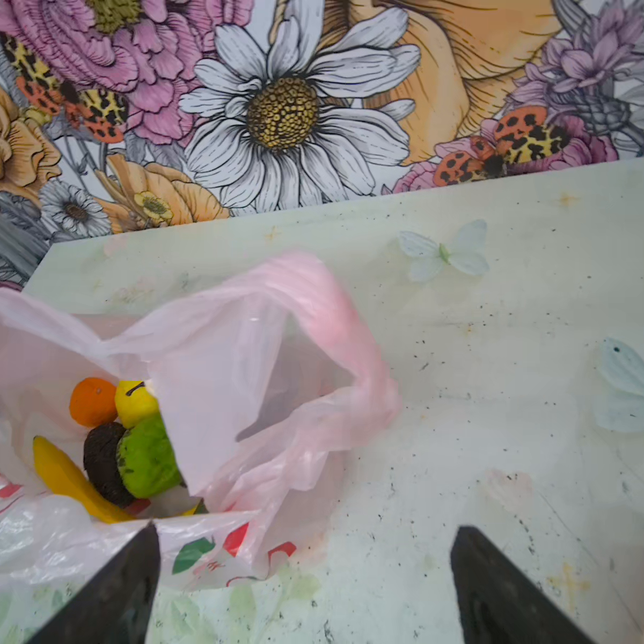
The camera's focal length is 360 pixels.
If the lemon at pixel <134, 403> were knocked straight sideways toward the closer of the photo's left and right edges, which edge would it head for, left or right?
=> Left.
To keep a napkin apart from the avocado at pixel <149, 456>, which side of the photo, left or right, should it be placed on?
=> Right.
